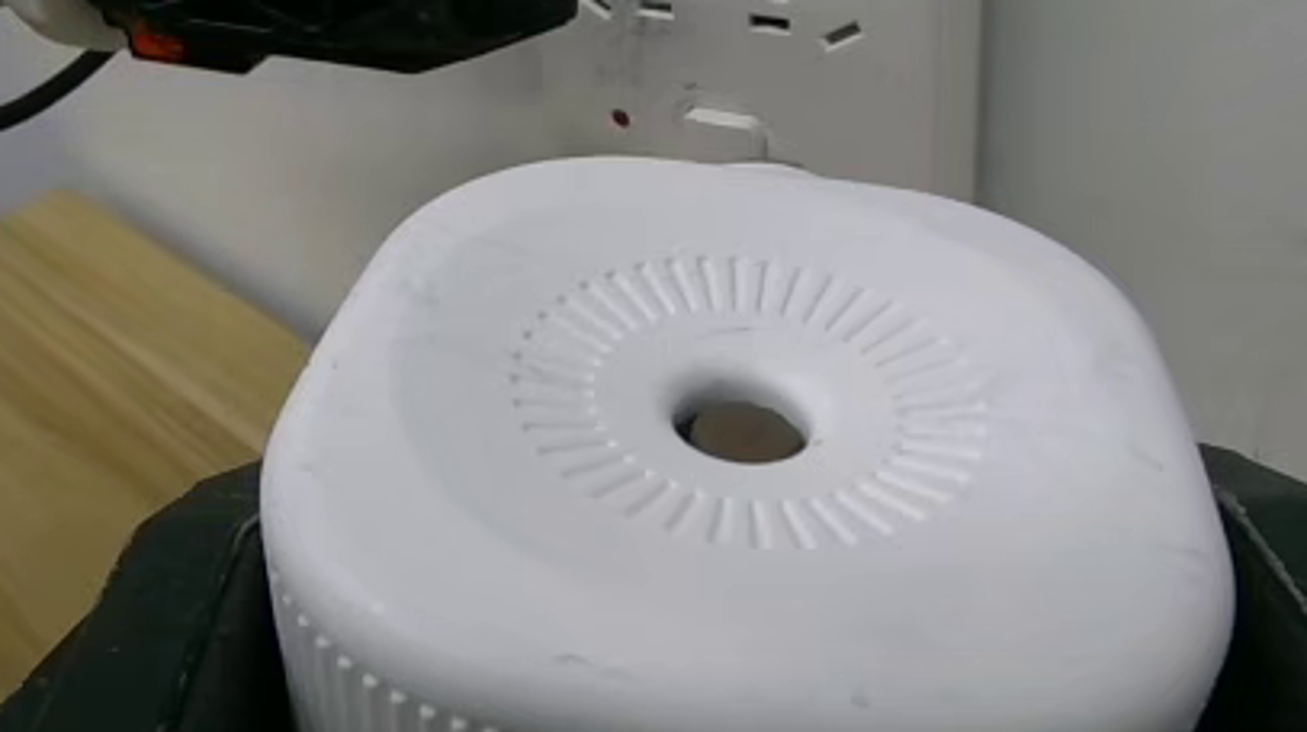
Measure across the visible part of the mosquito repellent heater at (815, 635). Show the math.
True span ~ 5.3 cm
Endpoints: (277, 635), (1231, 635)
Apparent span = 1231 - 277 = 954 px
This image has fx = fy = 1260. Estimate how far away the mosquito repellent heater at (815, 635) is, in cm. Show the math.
Distance = focal length * true span / apparent span = 1260 * 5.3 / 954 = 7.0 cm
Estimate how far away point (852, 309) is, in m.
0.09
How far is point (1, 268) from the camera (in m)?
0.60
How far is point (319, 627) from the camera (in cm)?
6.7
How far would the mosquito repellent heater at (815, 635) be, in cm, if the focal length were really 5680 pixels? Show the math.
Distance = focal length * true span / apparent span = 5680 * 5.3 / 954 = 31.6 cm
